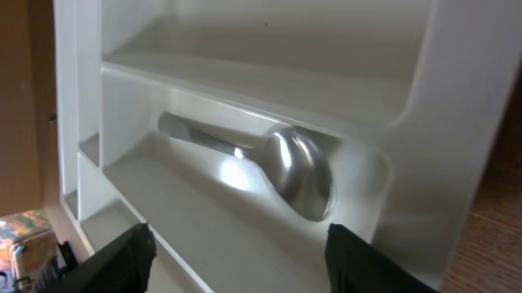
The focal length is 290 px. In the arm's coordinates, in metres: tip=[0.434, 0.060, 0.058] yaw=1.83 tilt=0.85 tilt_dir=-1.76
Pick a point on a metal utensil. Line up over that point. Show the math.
Metal utensil: pixel (289, 159)
Going straight down, the gripper lands at: (334, 195)
Offset right in the picture ≈ -0.023 m
Offset up in the picture ≈ 0.015 m
Picture right, in the arm's axes = (cos(yaw), sin(yaw)) = (cos(1.83), sin(1.83)) = (-0.256, 0.967)
Picture up, in the arm's axes = (-sin(yaw), cos(yaw)) = (-0.967, -0.256)
Move = offset right × picture right + offset up × picture up = -0.023 × (-0.256, 0.967) + 0.015 × (-0.967, -0.256) = (-0.009, -0.026) m
New position = tip + move = (0.434, 0.060) + (-0.009, -0.026) = (0.425, 0.034) m
Distance to move = √((-0.009)² + (-0.026)²) = 0.028 m
Lined up already (within 0.02 m)? 0.028 ≥ 0.02, so no
